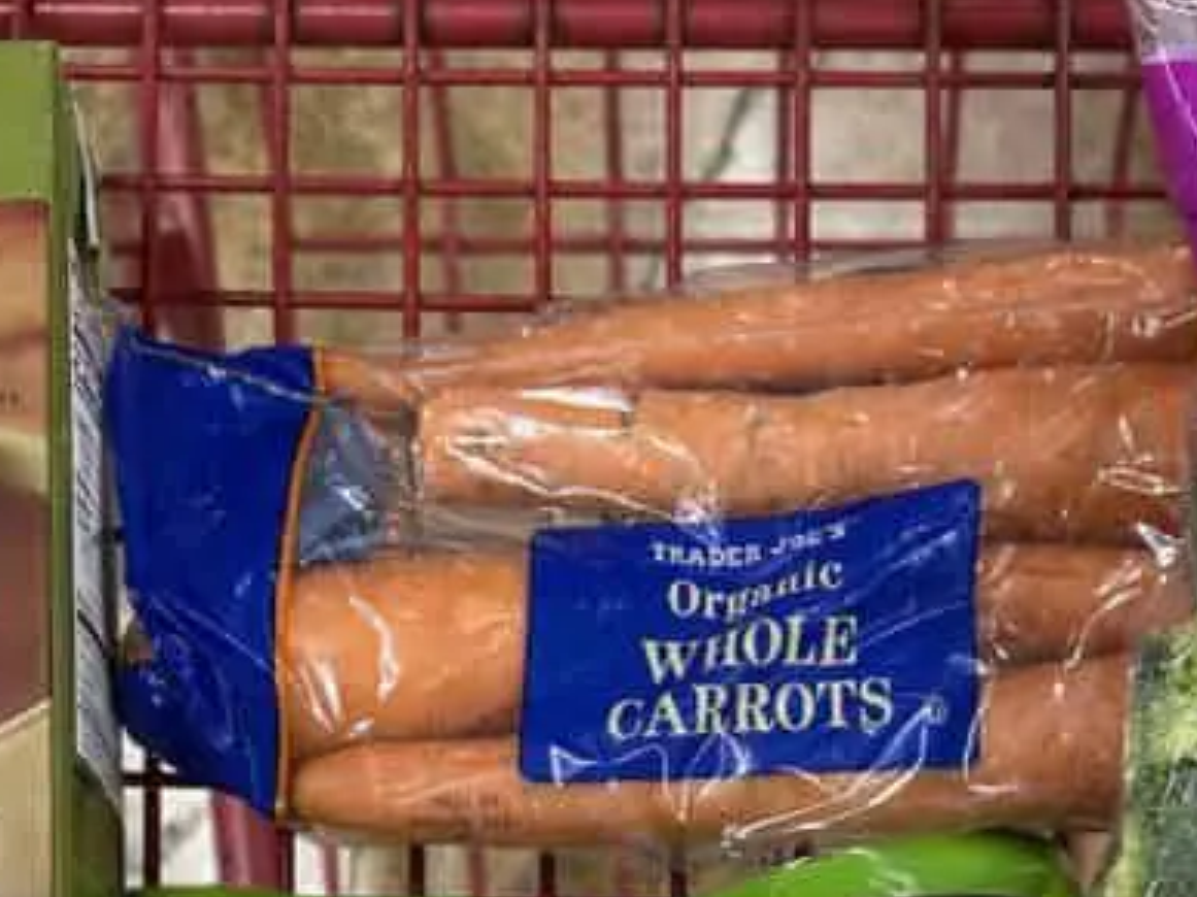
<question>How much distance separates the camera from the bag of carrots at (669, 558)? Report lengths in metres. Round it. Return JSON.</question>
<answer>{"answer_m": 0.73}</answer>
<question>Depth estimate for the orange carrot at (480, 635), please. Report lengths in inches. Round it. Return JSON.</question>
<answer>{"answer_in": 29}</answer>
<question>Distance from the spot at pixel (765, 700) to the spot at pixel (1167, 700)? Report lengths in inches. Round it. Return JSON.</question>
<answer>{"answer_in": 3}</answer>
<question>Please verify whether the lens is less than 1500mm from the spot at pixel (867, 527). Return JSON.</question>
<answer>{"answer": true}</answer>
